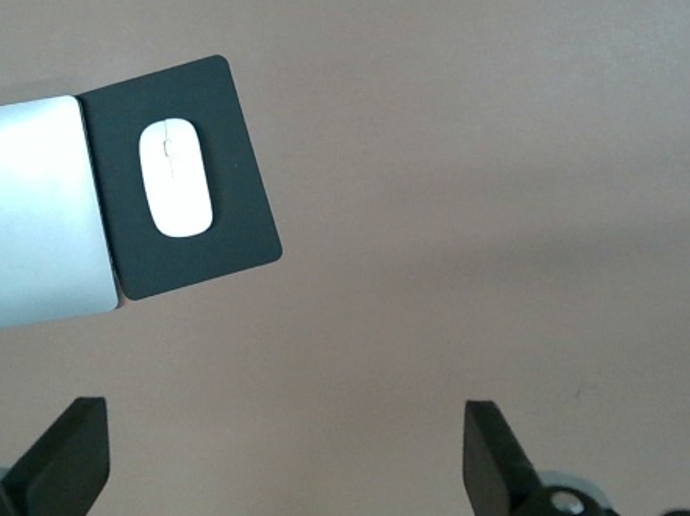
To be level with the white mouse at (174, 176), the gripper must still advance 0.41 m.
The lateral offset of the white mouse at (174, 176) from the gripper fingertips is 0.13 m to the left.
